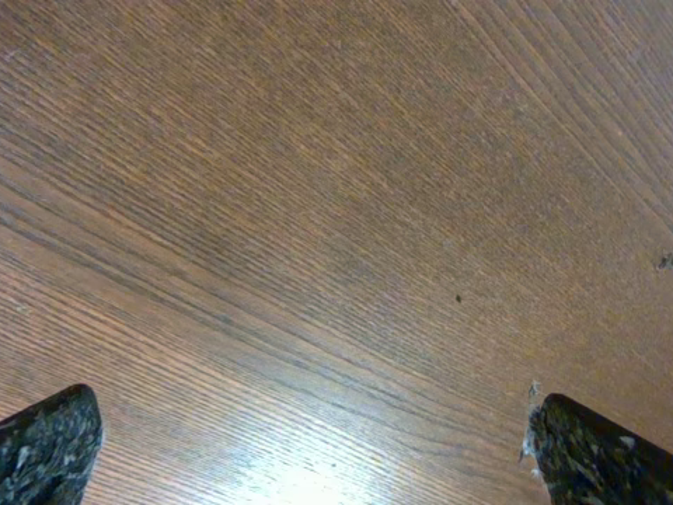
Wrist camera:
Measured from the camera, the spot at pixel <177, 244> is 17 centimeters away.
The spot at pixel <135, 390> lies at roughly 18 centimeters from the camera.
The spot at pixel <443, 408> sits 23 centimeters from the camera.
The depth of the spot at pixel <80, 341> is 17 centimeters.
From the camera's viewpoint, the closer of the spot at pixel <21, 396> and the spot at pixel <446, 455> is the spot at pixel <21, 396>.
